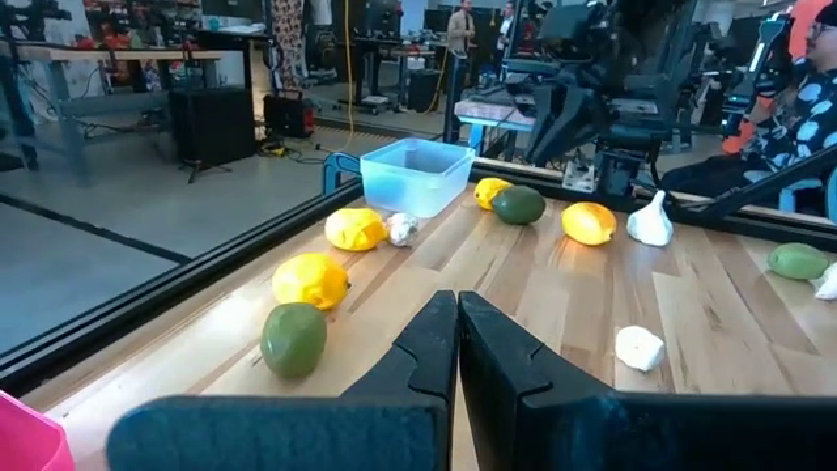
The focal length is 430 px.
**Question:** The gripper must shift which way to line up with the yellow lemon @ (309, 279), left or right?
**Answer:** Should be left.

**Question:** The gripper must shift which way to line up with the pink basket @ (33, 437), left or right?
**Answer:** Should be left.

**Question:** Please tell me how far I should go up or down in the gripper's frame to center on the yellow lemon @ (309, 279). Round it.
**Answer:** Move 0.10 m down.

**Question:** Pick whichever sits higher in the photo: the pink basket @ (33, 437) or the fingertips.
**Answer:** In the photo, the fingertips appear higher than the pink basket @ (33, 437).

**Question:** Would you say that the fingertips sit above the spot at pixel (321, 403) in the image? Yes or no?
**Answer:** Yes.

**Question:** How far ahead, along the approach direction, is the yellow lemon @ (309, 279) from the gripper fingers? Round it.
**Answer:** The yellow lemon @ (309, 279) is 0.22 m ahead.

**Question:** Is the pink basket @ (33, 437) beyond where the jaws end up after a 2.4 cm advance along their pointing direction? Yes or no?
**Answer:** Yes

